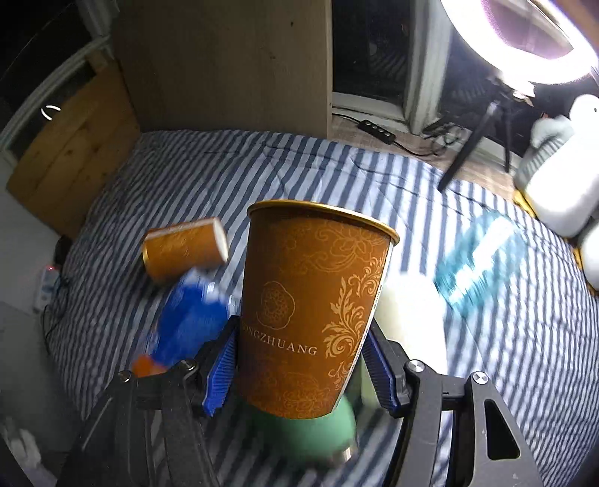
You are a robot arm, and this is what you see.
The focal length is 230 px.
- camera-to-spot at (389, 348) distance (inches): 3.4
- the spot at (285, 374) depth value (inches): 3.1
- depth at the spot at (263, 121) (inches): 14.5
